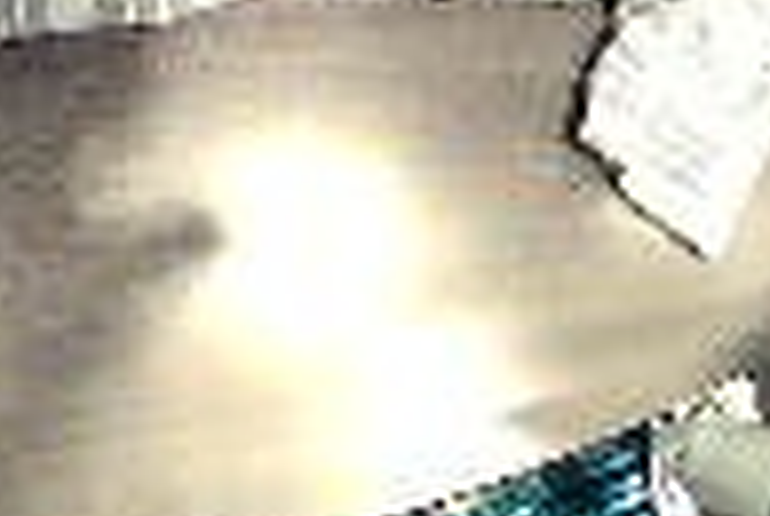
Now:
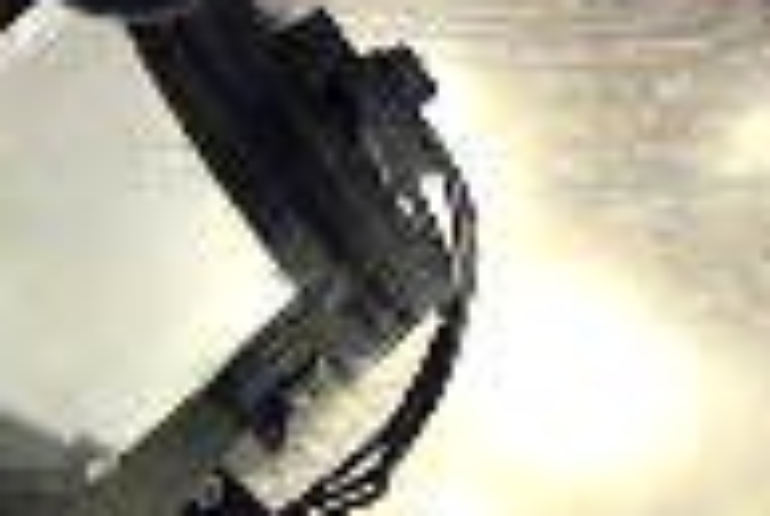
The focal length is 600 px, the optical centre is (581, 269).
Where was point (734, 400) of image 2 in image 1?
[408, 231]
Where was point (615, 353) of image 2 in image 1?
[308, 177]
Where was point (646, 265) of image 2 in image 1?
[327, 121]
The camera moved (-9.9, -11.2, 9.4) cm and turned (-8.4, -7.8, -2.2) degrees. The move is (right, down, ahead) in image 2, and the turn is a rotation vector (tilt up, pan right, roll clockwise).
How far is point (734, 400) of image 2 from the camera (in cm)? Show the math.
Match in image 1: (408, 231)
Lens distortion: small
Without the rotation = (408, 231) rotated by (8.4, 7.8, 2.2) degrees = (494, 138)
Disparity in y = 138 − 400 = -262 px
Pixels from centre = 138 − 269 = -131 px
Depth = (focal length × move down − pixels from centre × move ahead) ÷ disparity = (600 × (-11.2) − (-131) × 9.4) ÷ (-262) = (-6720 − (-1231.4)) ÷ (-262) = -5488.6 ÷ (-262) = 20.9 cm
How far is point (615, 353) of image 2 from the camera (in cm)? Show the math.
Match in image 1: (308, 177)
Lens distortion: too large to triangulate
Depth ≈ 17.6 cm
